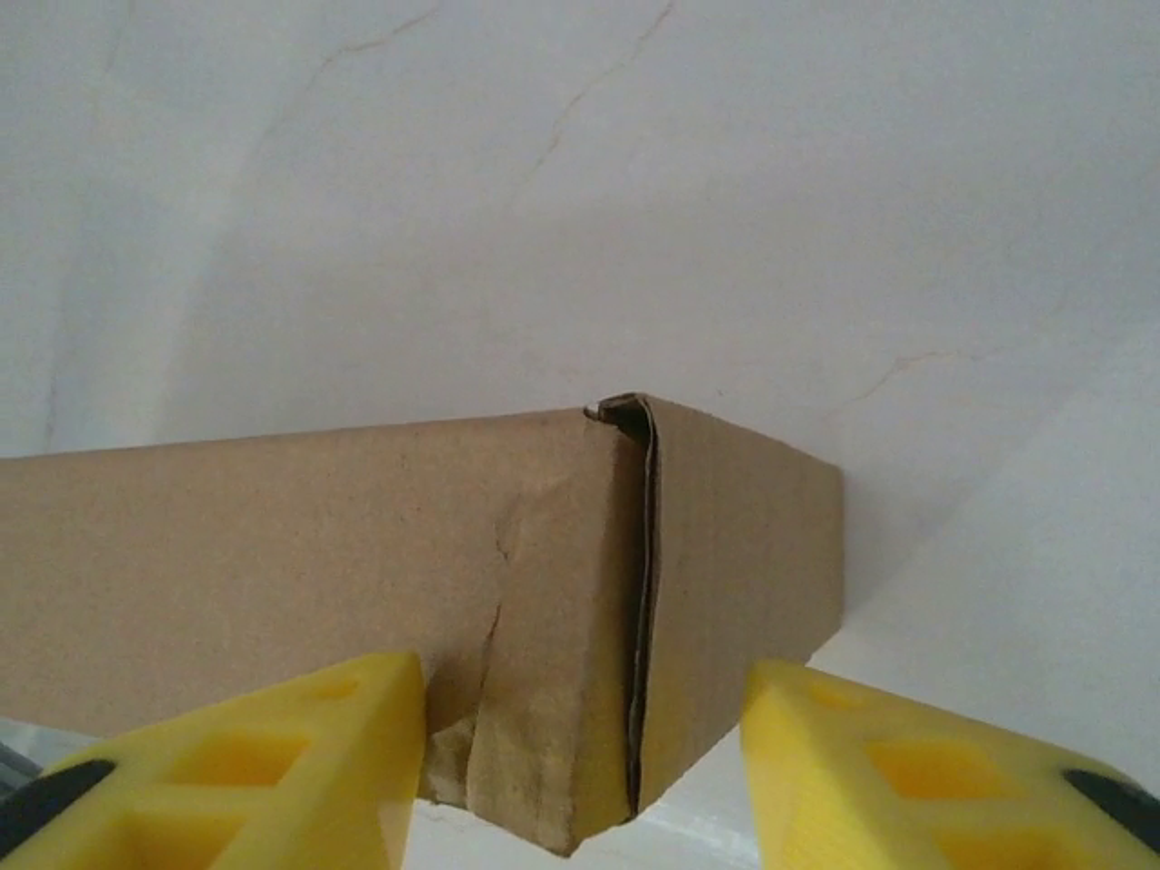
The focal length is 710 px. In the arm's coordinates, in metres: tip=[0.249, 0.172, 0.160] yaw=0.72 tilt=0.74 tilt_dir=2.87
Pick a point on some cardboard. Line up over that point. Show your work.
Cardboard: at (586, 571)
Spot straight below the gripper: (586, 689)
Gap right in the picture ~ 0.006 m
Gap up in the picture ~ 0.016 m
Picture right, in the arm's axes = (cos(yaw), sin(yaw)) = (cos(0.72), sin(0.72)) = (0.752, 0.659)
Picture up, in the arm's axes = (-sin(yaw), cos(yaw)) = (-0.659, 0.752)
Move = gap right * picture right + gap up * picture up = 0.006 * (0.752, 0.659) + 0.016 * (-0.659, 0.752) = (-0.006, 0.016) m
Target = tip + move = (0.249, 0.172) + (-0.006, 0.016) = (0.243, 0.188) m
Distance to move = sqrt((-0.006)**2 + 0.016**2) = 0.017 m
Lined up before moving (within 0.02 m)? 0.017 < 0.02, so yes
